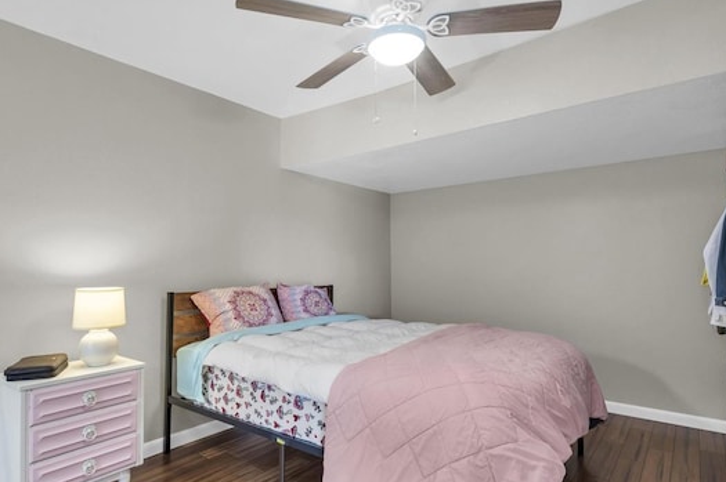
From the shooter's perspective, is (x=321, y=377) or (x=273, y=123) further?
(x=273, y=123)

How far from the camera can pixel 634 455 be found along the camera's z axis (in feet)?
8.73

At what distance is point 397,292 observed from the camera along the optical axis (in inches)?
202

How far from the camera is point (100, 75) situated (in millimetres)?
2749

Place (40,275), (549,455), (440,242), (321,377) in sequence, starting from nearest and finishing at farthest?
(549,455) < (321,377) < (40,275) < (440,242)

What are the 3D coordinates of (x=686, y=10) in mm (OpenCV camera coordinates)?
(1593, -1133, 2013)

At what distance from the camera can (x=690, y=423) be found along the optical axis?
10.2 feet

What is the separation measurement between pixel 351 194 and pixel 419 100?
1.85 metres

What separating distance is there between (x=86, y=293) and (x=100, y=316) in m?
0.15

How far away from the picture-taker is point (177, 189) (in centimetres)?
311

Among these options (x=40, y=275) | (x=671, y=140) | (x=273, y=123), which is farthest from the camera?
(x=273, y=123)

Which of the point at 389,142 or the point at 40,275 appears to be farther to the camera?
the point at 389,142

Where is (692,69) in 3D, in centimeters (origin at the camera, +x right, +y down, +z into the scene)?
(162, -84, 200)

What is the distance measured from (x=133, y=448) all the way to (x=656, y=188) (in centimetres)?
424

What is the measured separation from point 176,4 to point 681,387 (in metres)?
4.42

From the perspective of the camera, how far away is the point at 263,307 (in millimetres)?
3148

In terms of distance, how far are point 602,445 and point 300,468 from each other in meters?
2.14

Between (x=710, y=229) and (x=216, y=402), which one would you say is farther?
(x=710, y=229)

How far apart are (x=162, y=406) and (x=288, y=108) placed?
2567 mm

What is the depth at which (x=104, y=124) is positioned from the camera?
276cm

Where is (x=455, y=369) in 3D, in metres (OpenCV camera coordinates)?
(0.43, 0.60, 1.86)

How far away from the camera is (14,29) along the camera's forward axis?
2.42m

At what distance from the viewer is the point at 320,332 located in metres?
3.00
